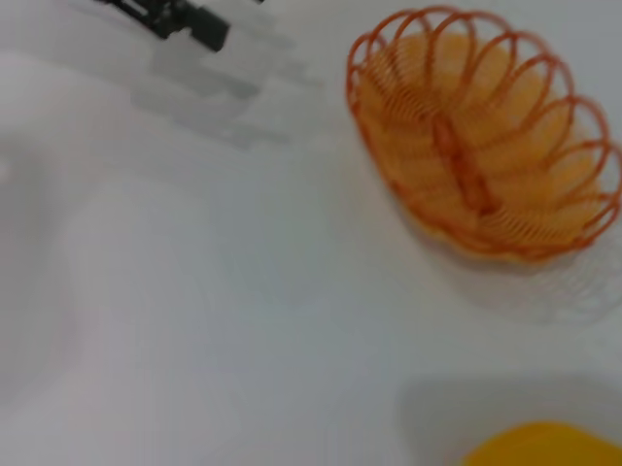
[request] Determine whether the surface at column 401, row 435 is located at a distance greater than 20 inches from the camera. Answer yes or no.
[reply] No
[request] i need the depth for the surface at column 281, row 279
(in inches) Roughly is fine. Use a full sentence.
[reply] From the look of it, the surface at column 281, row 279 is 12 inches from the camera.
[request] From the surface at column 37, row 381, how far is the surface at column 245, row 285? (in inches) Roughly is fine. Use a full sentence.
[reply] The surface at column 245, row 285 lies at a distance from the surface at column 37, row 381 of about 4 inches.
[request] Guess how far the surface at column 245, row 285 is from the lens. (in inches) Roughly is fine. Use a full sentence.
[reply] From where the picture was taken, the surface at column 245, row 285 is about 12 inches away.
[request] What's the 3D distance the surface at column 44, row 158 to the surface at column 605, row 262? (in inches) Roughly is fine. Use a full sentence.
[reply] Taking depth into account, the surface at column 44, row 158 and the surface at column 605, row 262 are 13 inches apart.
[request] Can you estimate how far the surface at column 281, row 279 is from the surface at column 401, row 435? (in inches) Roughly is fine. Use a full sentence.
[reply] The surface at column 401, row 435 and the surface at column 281, row 279 sit about 4 inches from each other.
